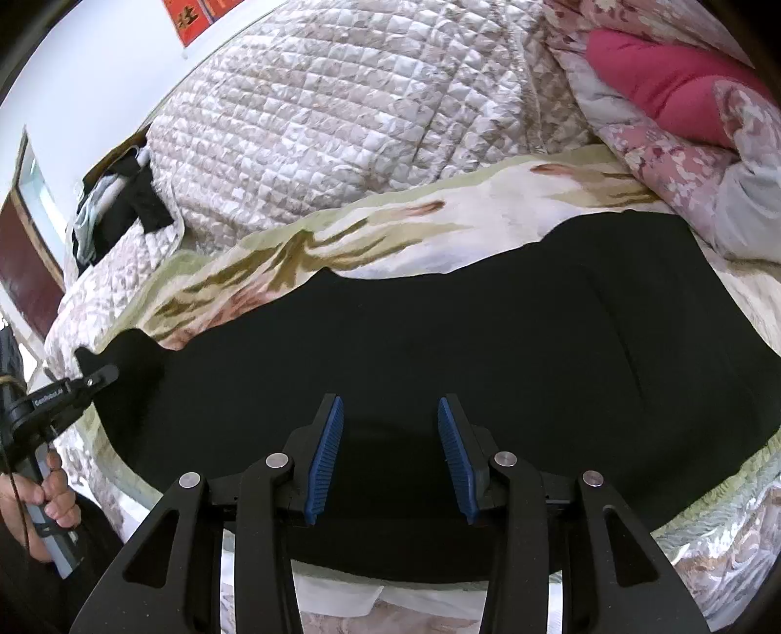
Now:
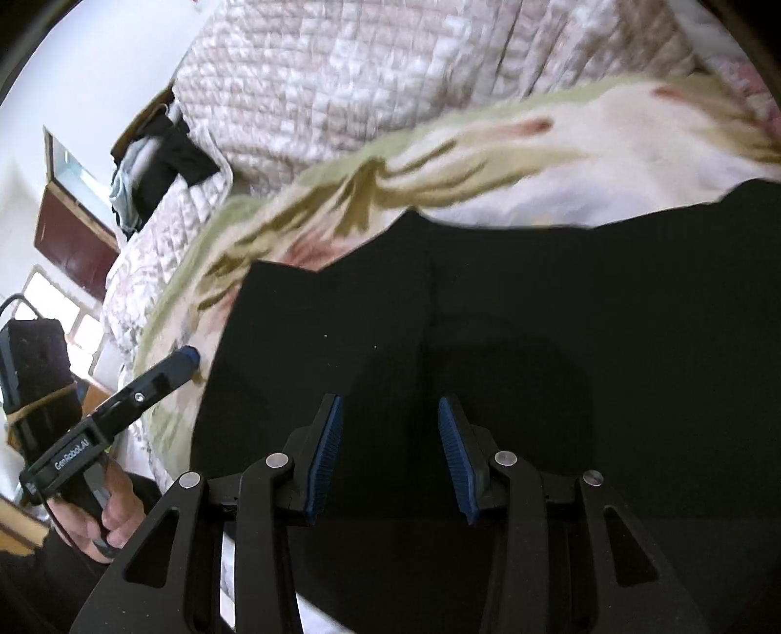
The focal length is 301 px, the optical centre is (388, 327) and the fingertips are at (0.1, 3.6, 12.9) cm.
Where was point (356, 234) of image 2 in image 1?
[285, 289]
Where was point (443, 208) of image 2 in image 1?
[350, 270]
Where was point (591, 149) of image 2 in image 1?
[465, 223]
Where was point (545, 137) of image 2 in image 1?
[436, 214]
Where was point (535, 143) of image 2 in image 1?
[426, 219]
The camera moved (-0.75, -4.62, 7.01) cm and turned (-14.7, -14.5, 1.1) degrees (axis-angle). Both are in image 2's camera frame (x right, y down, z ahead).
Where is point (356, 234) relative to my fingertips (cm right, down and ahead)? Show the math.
Same point in image 1: (285, 289)
Lens distortion: too large to triangulate
Depth ≈ 28.1 cm
Right of the camera ≈ -3.1 cm
Down from the camera ≈ -9.0 cm
Offset = (right, down, depth) − fingertips = (-3.1, -9.0, 28.1) − (0.1, 3.6, 12.9) = (-3.2, -12.6, 15.2) cm
Between the fingers? no
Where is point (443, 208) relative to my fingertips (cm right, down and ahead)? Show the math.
Same point in image 1: (350, 270)
Lens distortion: too large to triangulate
Depth ≈ 21.4 cm
Right of the camera ≈ 4.2 cm
Down from the camera ≈ -9.0 cm
Offset = (right, down, depth) − fingertips = (4.2, -9.0, 21.4) − (0.1, 3.6, 12.9) = (4.1, -12.6, 8.5) cm
Between the fingers? no
